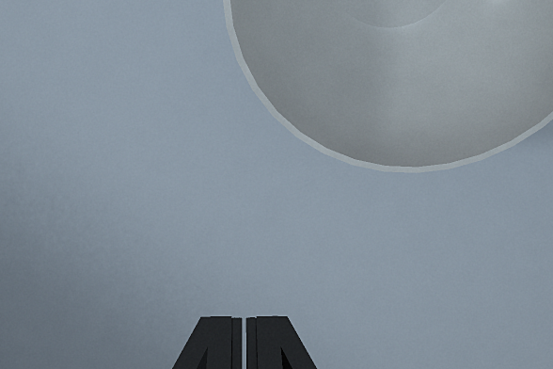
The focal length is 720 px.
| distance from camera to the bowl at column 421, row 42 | 37.2 centimetres |
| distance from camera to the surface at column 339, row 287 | 44.2 centimetres |
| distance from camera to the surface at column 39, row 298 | 44.3 centimetres |
